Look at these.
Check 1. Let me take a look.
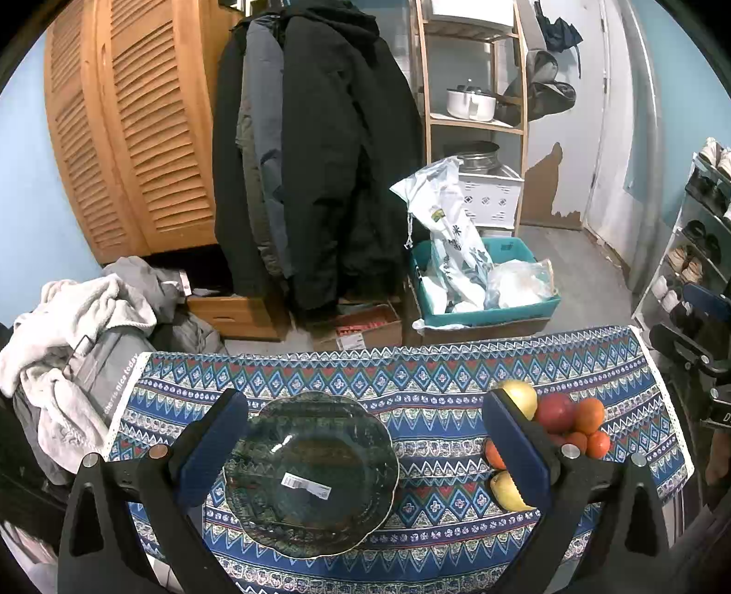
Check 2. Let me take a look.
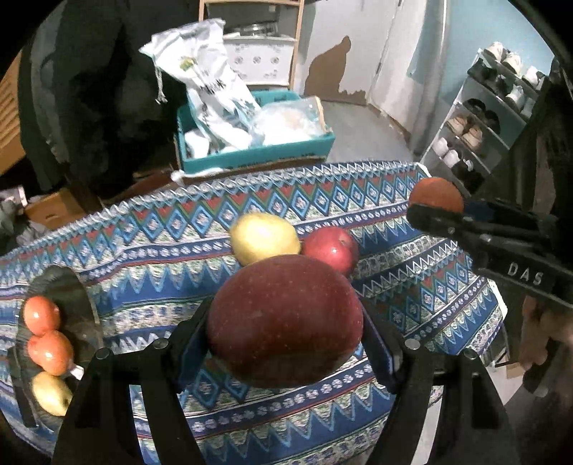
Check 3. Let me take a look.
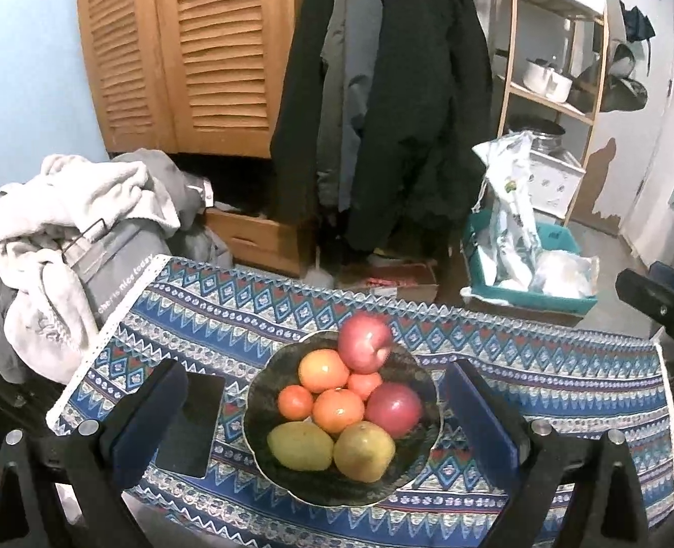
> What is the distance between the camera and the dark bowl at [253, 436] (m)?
roughly 0.323 meters
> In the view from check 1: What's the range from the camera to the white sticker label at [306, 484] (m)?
roughly 0.333 meters
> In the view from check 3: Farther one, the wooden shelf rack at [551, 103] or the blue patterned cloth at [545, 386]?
the wooden shelf rack
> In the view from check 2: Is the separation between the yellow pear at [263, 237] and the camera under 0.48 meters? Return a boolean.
true
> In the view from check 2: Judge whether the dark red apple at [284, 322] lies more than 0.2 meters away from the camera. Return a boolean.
false
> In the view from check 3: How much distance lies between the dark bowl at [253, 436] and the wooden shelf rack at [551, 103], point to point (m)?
roughly 0.958 meters
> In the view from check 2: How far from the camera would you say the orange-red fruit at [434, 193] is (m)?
roughly 0.128 meters
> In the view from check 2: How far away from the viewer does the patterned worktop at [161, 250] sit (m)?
roughly 0.245 meters
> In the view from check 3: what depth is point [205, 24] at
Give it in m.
roughly 0.514 meters
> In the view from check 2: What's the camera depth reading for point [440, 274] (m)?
roughly 0.303 meters
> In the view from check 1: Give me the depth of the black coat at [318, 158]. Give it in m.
roughly 0.484 meters
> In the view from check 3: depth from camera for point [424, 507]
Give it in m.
roughly 0.286 meters
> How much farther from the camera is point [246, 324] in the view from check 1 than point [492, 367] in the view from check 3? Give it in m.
0.495 meters
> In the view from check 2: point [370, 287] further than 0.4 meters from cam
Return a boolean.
false
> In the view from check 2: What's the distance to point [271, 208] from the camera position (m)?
roughly 0.311 meters
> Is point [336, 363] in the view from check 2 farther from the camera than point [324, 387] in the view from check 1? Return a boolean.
false
